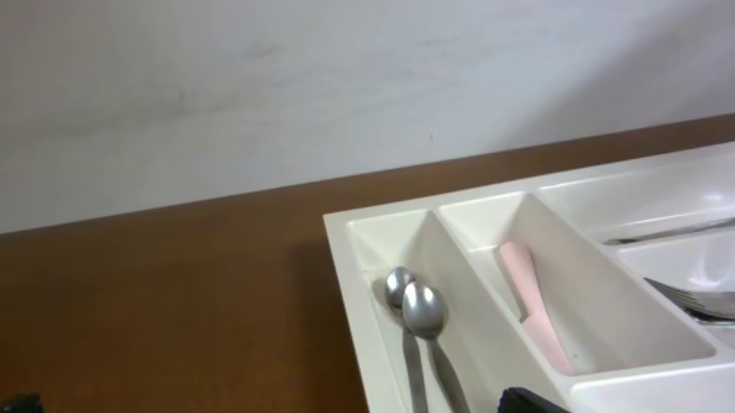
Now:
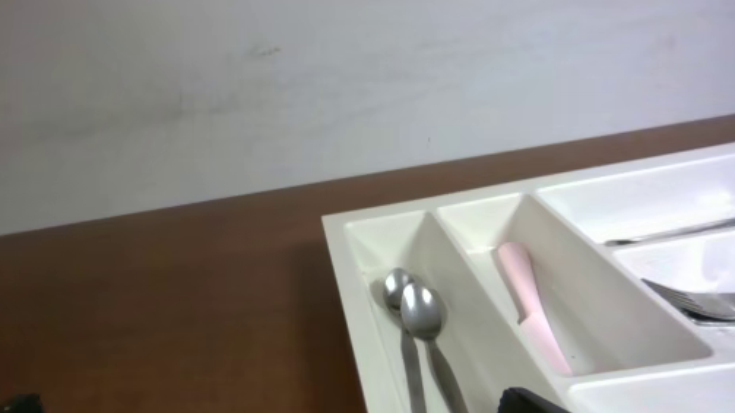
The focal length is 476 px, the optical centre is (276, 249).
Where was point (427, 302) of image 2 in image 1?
[429, 301]
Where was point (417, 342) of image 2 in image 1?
[418, 341]
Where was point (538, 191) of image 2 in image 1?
[540, 190]
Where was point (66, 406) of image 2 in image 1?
[67, 405]
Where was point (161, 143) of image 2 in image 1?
[161, 142]
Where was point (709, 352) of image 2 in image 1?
[711, 351]
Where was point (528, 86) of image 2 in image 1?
[529, 85]
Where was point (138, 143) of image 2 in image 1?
[138, 142]
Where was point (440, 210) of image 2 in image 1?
[442, 209]
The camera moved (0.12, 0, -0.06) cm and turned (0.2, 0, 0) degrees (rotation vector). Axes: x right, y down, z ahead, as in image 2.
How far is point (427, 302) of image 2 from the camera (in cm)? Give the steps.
In image 1: (429, 301)
Lens distortion: small
Without the rotation = (429, 301) rotated by (-0.2, 0, 0) degrees = (429, 303)
Shift in x = 429 - 427 = 2 px, too small to triangulate
Depth ≈ 34.4 cm
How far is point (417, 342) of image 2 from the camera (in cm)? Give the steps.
In image 1: (418, 341)
Lens distortion: small
Without the rotation = (418, 341) rotated by (-0.2, 0, 0) degrees = (418, 343)
Shift in x = 418 - 417 = 1 px, too small to triangulate
Depth ≈ 33.8 cm
